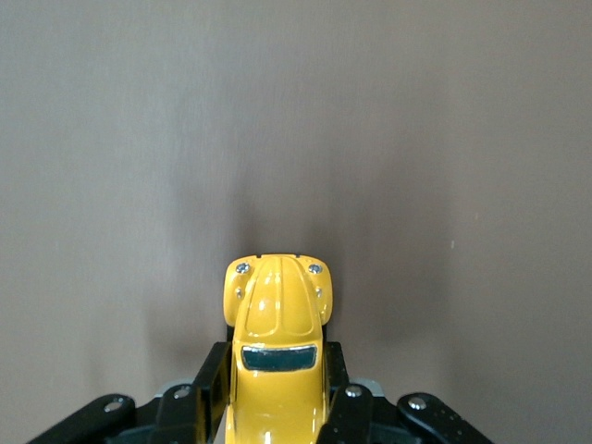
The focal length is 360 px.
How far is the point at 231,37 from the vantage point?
0.532ft

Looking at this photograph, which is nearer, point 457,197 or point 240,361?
point 240,361

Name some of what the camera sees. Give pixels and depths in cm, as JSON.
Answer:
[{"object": "car", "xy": [276, 356], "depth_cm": 12.9}]

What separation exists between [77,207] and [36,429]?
0.335 feet

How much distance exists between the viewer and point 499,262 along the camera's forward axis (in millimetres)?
179

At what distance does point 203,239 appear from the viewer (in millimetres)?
165

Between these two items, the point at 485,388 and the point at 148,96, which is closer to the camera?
the point at 148,96

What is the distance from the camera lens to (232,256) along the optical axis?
0.166 meters

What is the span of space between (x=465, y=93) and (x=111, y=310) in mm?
196

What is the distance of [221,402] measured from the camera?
0.140 m

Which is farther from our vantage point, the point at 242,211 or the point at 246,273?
the point at 242,211

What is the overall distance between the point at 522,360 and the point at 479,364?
0.076 feet

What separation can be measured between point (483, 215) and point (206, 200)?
135 millimetres

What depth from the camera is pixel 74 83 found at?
0.157 metres

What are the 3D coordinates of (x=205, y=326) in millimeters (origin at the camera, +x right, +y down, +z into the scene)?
(-43, 47, 166)

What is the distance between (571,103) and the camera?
17.9 centimetres

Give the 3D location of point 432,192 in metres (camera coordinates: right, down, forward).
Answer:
(0.065, -0.016, 0.174)

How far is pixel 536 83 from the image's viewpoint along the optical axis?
0.177 meters
